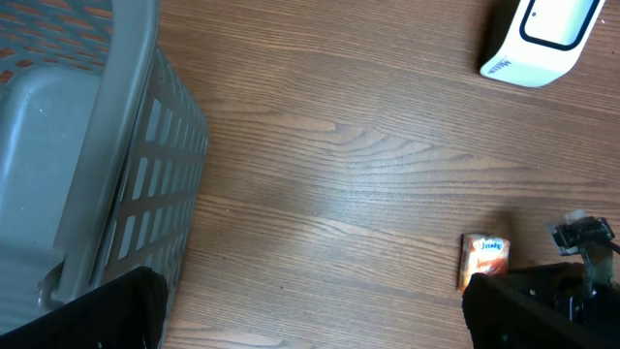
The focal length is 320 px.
Check whether the distance from the camera to point (88,244) exceeds 2 inches. (Y/N)
Answer:
Y
does point (532,237) exceed 40 inches in distance from the camera
(Y/N)
Answer:
N
delta depth point (445,328) vs point (113,269)?
Answer:
9.5 inches
Camera distance of point (604,202)?
Answer:
16.6 inches
What distance is point (265,334) from the camera at?
Answer:
15.7 inches
I'd like the distance from the camera to point (506,227).
Answer:
16.3 inches
Point (445,328) from point (506,227), distance?
Answer:
6.1 inches
